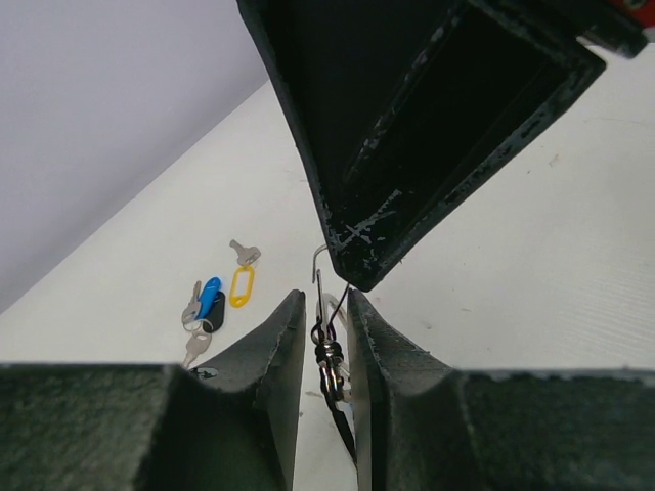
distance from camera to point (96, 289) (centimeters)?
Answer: 48.7cm
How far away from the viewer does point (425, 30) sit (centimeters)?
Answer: 7.4cm
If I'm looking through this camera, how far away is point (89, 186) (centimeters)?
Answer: 59.4cm
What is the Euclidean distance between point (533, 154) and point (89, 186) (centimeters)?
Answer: 59.2cm
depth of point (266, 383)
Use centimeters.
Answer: 6.7cm
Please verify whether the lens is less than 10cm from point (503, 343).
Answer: nope
